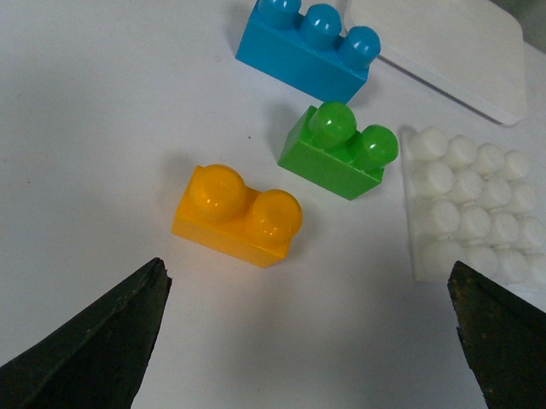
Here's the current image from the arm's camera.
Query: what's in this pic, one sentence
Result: A wrist-camera view of orange, green and blue studded toy blocks on a pale surface, with white items to the right and two dark gripper fingers at the lower edges.
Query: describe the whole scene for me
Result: Three toy blocks with round studs, one orange, one green and one blue, sit on a pale grey surface. A white studded piece and a flat white object with rounded corners are on the right side. Two dark gripper fingers reach in from the lower left and lower right.
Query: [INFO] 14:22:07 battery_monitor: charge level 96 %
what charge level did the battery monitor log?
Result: The logged charge level was 96 %.
Query: How far off is the yellow block located at (237,216) from whoever took this picture, in cm? Tell me briefly.
Result: About 17.4 centimeters.
